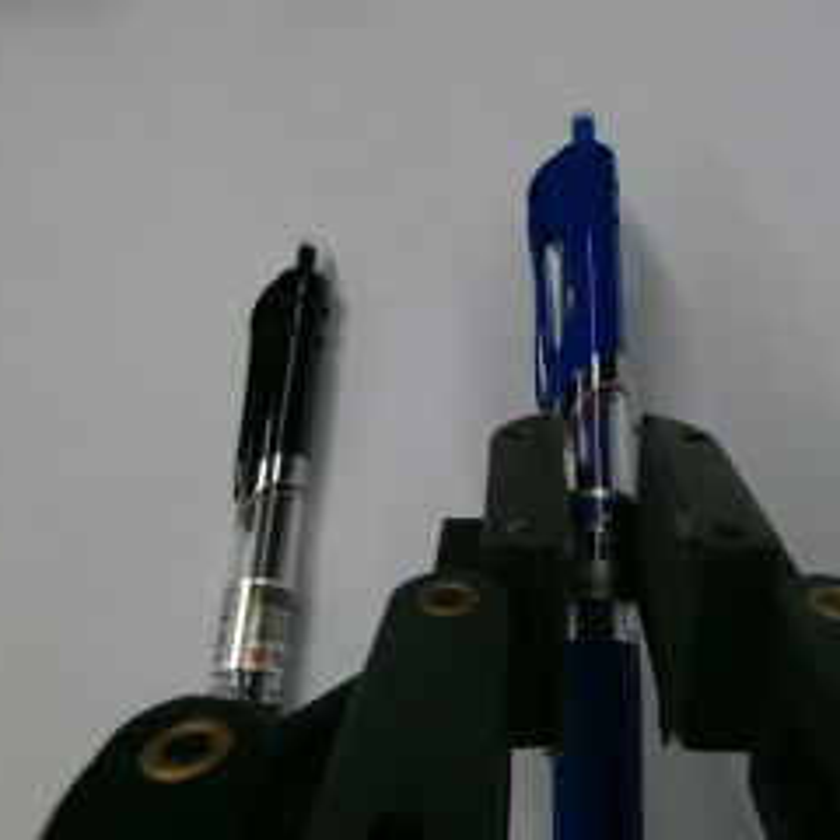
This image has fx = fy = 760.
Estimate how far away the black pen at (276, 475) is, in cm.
14.3
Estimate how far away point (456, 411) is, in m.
0.151
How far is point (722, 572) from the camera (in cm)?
6.9
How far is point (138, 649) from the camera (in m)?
0.138
